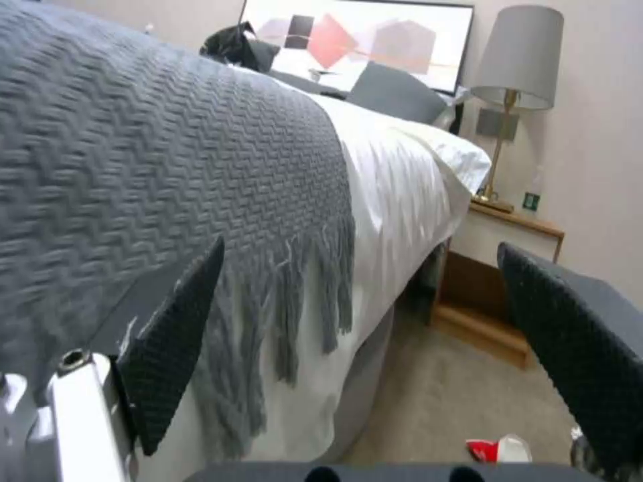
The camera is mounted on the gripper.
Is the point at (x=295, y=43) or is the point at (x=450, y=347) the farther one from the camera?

the point at (x=295, y=43)

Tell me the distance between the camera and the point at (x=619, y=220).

4.4 ft

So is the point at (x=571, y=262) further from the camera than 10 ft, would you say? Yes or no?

no

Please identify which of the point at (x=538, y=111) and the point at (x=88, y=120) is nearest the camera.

the point at (x=88, y=120)

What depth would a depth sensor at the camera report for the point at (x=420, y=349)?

4.1 ft

